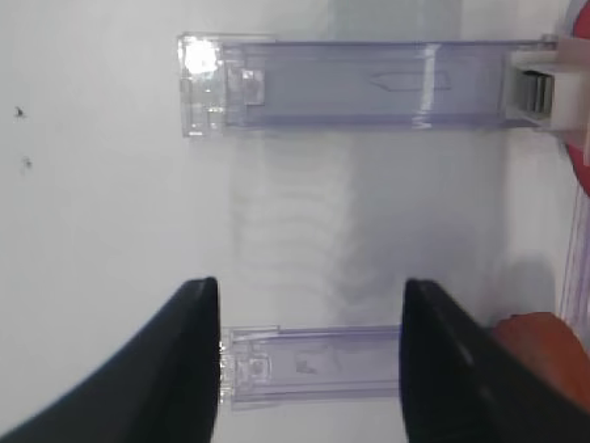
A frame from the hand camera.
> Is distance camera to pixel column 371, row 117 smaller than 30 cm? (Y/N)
Y
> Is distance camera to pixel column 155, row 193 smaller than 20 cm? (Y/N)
N
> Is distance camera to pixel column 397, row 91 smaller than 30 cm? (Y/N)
Y
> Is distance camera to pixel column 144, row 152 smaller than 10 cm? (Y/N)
N
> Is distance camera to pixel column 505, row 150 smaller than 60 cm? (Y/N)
Y
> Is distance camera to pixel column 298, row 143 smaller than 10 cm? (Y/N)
N
